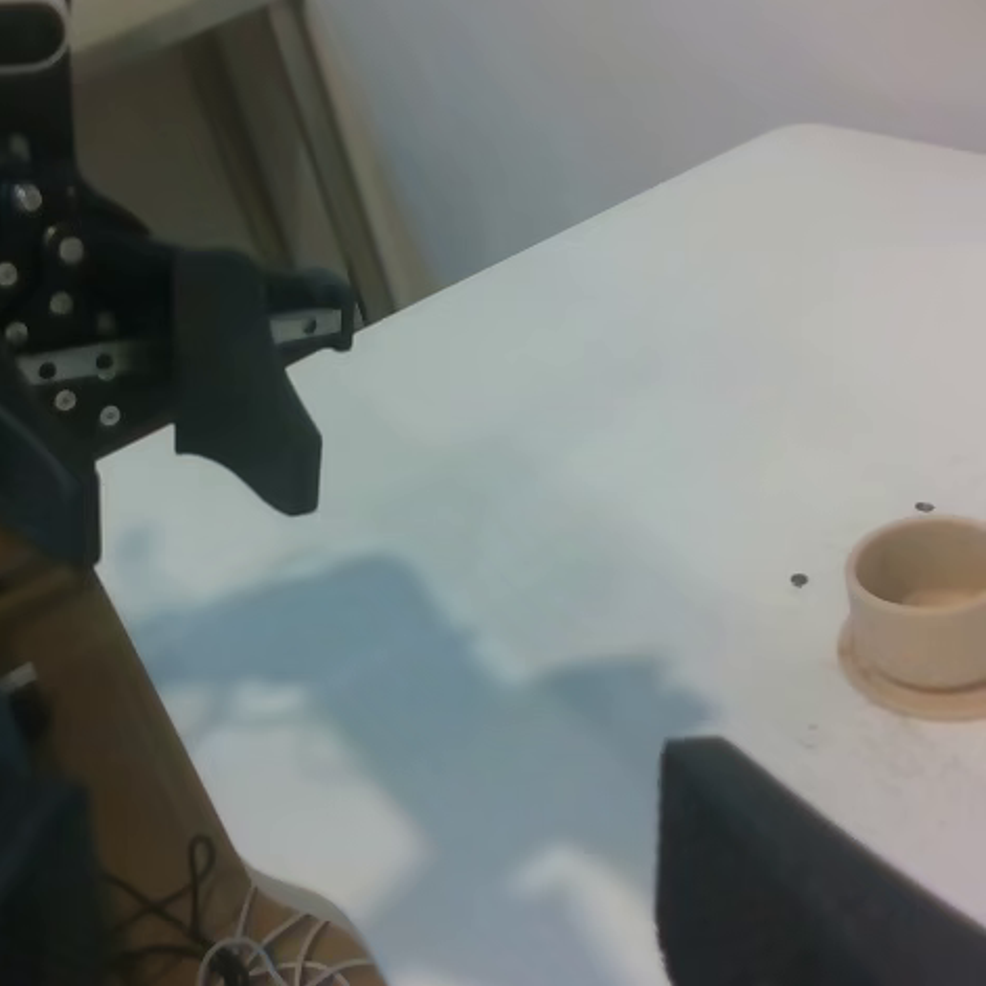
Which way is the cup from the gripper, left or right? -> right
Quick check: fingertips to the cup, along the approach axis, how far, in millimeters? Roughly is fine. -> about 308 millimetres
